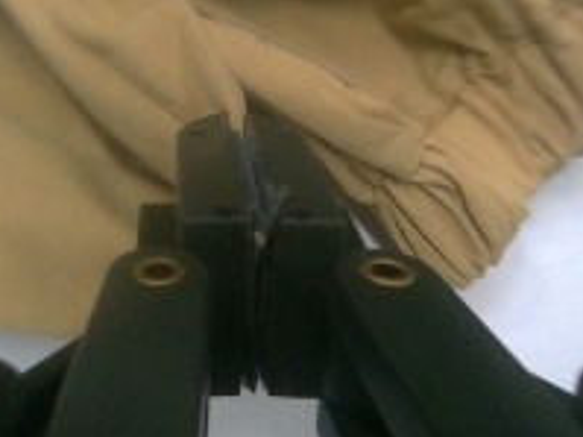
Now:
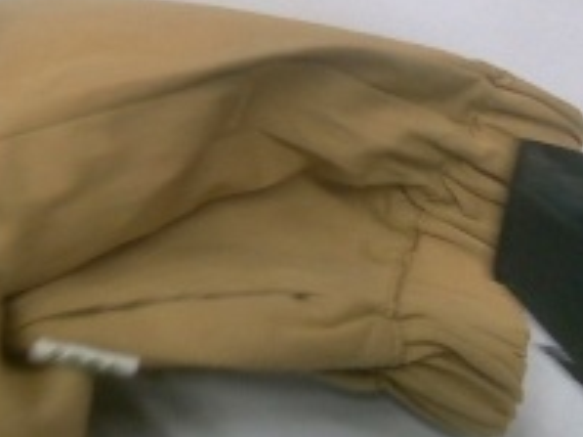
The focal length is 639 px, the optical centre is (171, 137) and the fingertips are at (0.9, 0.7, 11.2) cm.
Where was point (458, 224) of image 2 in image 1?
[500, 106]
